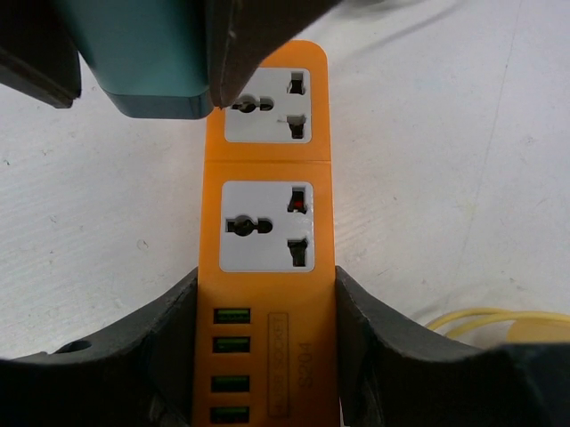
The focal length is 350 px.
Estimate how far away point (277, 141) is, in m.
0.13
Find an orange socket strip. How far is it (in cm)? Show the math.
Position in the image: (278, 382)
Opposite edges: (201, 233), (332, 233)
Size in pixels = 332 - 201 = 131 px
True size ≈ 4.7 cm
Depth = focal length · true size / size in pixels = 350 · 4.7 / 131 = 12.6 cm
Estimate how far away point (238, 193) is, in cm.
12.7
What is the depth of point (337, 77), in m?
0.19
